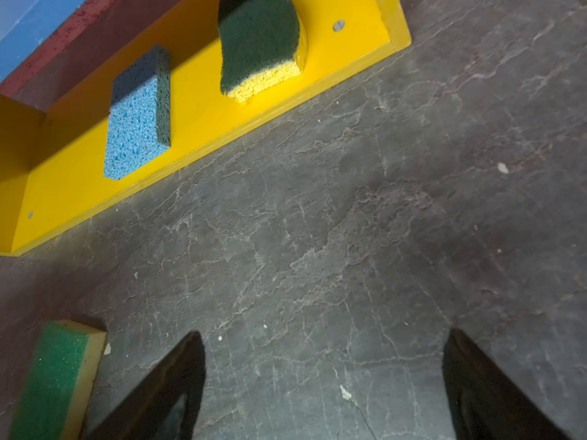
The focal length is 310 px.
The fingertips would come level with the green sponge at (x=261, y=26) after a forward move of 0.191 metres.
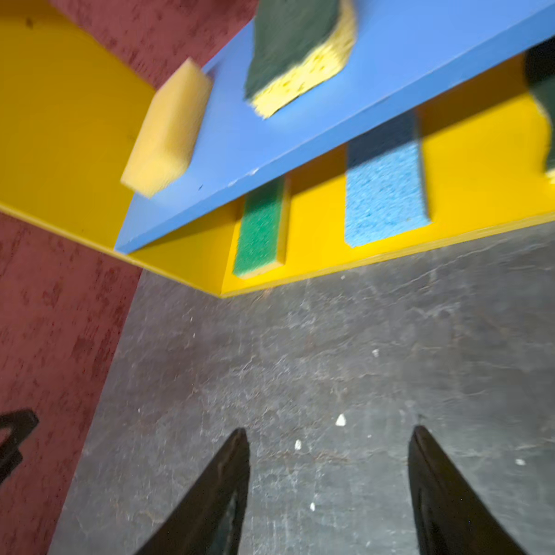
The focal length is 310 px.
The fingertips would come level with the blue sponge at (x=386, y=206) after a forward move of 0.206 metres.
